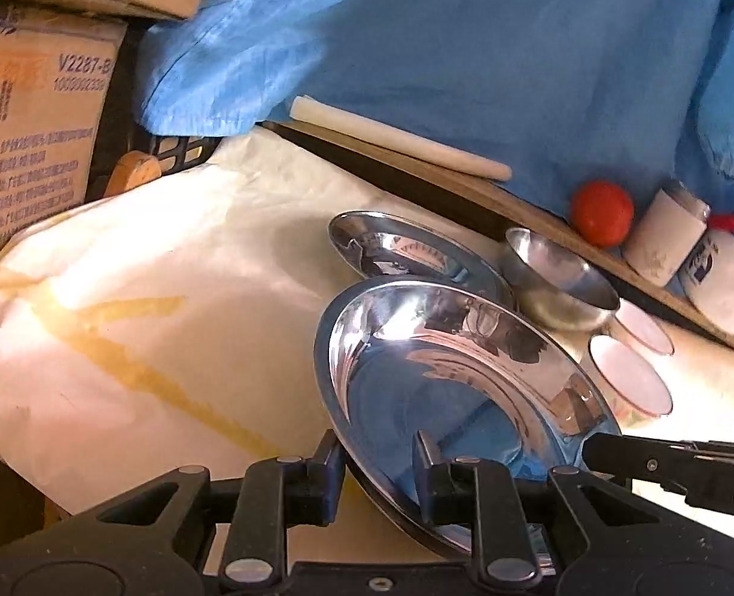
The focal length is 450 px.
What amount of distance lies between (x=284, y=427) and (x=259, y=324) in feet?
0.229

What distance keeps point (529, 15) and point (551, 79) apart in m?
0.075

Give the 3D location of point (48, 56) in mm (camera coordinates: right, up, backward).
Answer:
(-163, 128, -160)

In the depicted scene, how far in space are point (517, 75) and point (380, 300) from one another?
1.165 feet

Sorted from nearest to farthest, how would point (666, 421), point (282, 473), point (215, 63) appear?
point (282, 473)
point (215, 63)
point (666, 421)

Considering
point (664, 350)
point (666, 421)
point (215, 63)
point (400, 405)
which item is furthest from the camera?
point (664, 350)

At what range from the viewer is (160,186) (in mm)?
281

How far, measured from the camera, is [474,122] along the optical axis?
44.6 centimetres

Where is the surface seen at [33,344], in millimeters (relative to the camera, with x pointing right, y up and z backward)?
(-144, -17, -152)

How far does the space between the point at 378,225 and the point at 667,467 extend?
289 millimetres

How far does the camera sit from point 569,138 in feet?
1.404

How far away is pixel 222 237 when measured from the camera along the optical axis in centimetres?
31.1

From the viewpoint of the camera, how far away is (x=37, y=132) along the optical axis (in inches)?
7.05

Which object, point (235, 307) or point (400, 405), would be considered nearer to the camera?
point (400, 405)

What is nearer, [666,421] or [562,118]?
[666,421]

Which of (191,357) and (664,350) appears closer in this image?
(191,357)

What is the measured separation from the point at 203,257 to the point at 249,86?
0.549ft

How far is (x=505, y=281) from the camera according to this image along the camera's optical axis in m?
0.376

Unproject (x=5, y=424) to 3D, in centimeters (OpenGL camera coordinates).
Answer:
(-13.6, -4.3, -12.0)

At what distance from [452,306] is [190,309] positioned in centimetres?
13.7

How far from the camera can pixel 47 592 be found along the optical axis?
0.136 feet

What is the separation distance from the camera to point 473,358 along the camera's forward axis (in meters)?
0.201

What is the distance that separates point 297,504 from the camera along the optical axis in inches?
3.55
